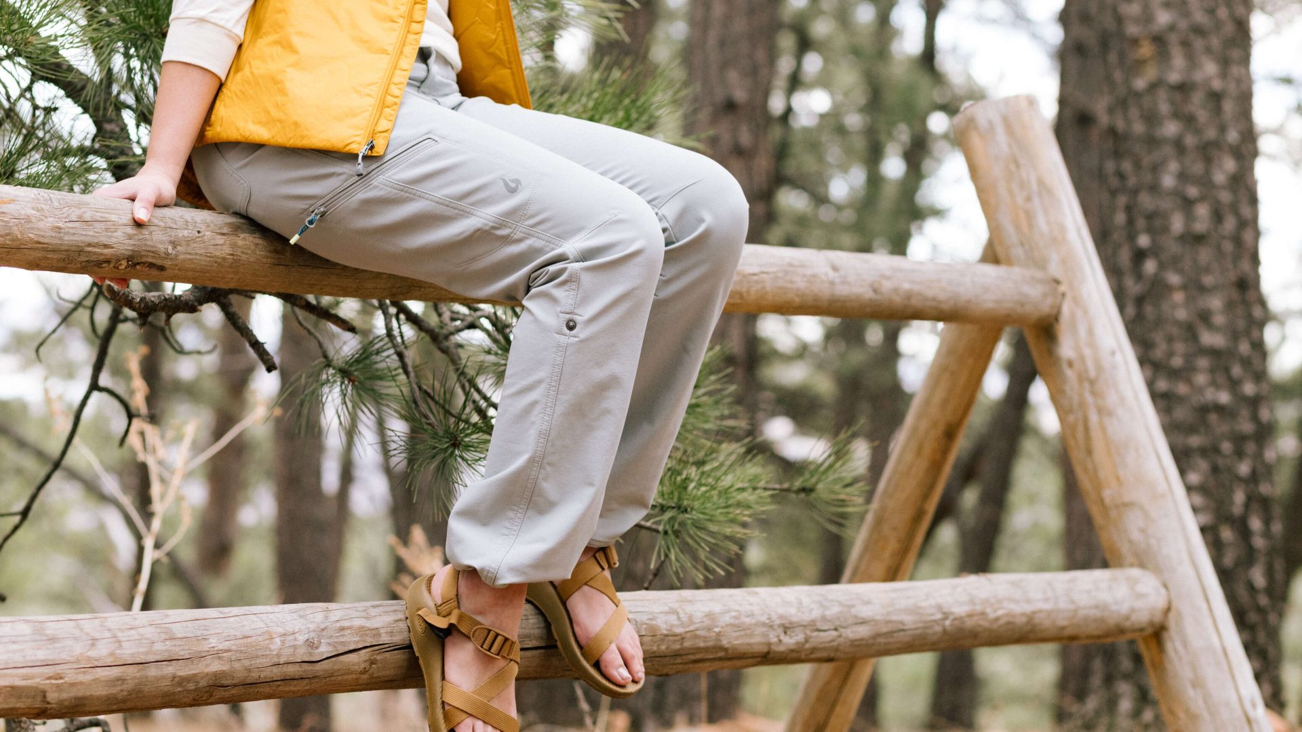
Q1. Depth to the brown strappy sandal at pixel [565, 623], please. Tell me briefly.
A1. Somewhere near 1.77 meters.

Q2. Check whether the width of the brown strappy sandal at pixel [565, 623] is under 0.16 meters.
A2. Yes

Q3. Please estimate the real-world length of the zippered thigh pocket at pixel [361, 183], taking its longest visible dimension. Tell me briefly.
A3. Roughly 0.20 meters at its longest.

